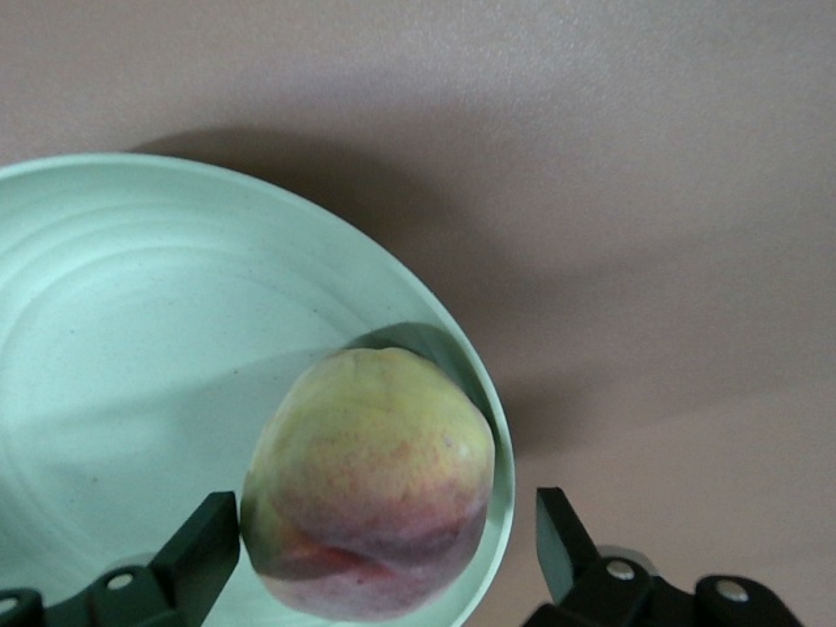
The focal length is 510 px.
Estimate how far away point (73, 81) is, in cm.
14.8
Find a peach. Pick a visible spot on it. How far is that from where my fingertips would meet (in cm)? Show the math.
Where the fingertips would meet: at (387, 499), depth ≈ 16.4 cm
Peach: at (370, 483), depth ≈ 12.5 cm
Forward = object depth − fingertip depth = 12.5 − 16.4 = -3.9 cm
Right of the fingertips ≈ -0.2 cm
Down from the fingertips ≈ -1.8 cm
Distance = √(forward² + right² + down²) = √((-3.9)² + (-0.2)² + (-1.8)²) = 4.3 cm
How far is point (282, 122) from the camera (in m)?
0.151
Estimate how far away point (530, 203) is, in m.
0.158
